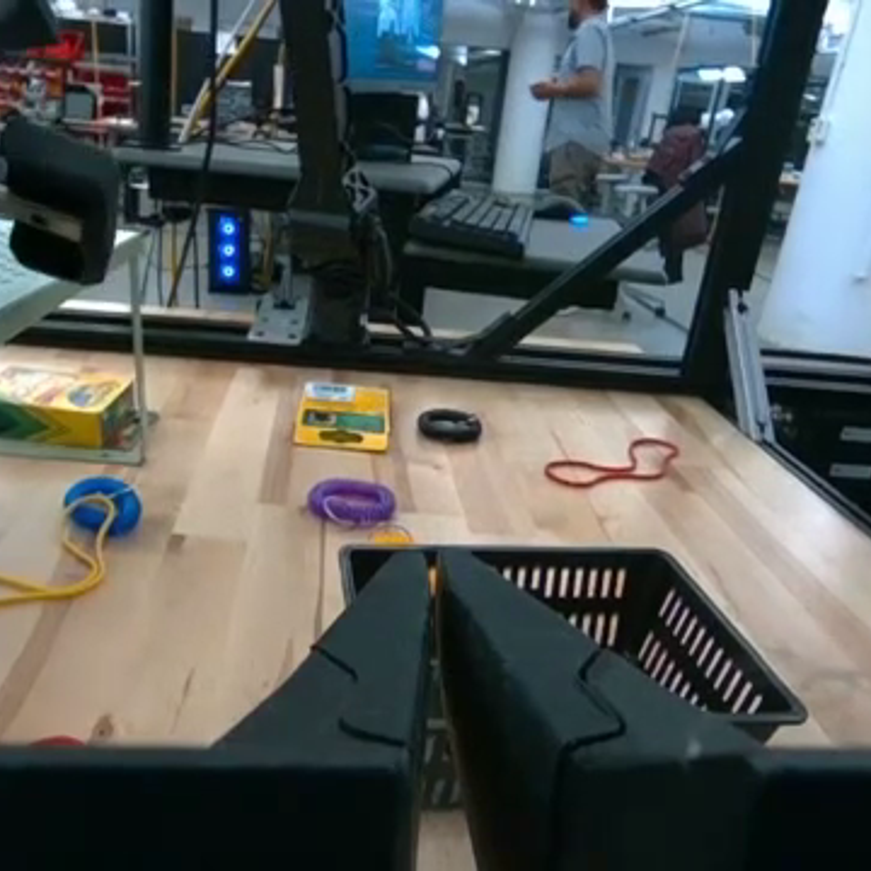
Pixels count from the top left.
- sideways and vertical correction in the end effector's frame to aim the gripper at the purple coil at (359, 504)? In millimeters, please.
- Left by 14 mm, down by 152 mm.
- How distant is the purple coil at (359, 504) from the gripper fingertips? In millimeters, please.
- ~392 mm.
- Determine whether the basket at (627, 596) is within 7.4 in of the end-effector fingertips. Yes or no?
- No.
